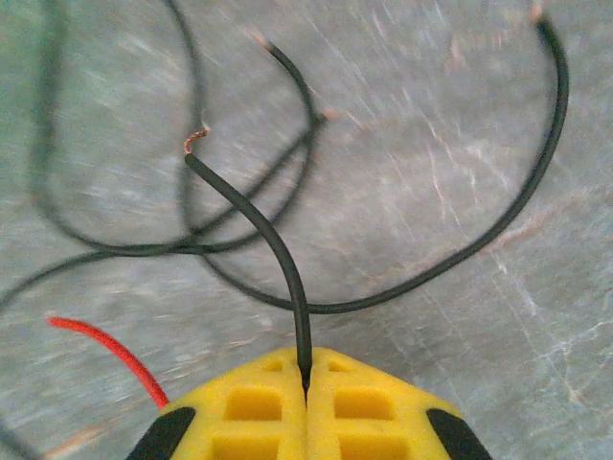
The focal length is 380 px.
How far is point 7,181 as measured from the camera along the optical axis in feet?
0.499

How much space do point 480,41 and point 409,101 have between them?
33 mm

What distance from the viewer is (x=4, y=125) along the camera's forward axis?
6.10 inches

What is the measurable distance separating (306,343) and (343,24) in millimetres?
118

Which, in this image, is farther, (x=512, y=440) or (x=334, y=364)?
(x=512, y=440)

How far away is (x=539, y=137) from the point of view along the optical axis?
12.7 cm

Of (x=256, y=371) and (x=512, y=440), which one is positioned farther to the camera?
(x=512, y=440)

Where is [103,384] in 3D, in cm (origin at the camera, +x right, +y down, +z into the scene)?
(-7.7, 5.9, 13.8)

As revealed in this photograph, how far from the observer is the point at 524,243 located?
0.124 meters

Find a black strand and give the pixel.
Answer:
(299, 321)

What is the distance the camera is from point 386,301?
0.128m

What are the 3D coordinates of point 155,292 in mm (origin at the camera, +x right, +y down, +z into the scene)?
(-58, 25, 139)

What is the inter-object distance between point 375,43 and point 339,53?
0.045ft

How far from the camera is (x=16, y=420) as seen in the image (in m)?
0.141

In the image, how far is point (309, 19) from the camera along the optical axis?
0.142 meters

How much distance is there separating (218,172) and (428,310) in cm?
9.0

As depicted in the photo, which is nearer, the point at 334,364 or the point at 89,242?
the point at 334,364

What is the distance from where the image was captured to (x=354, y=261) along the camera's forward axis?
0.429 ft
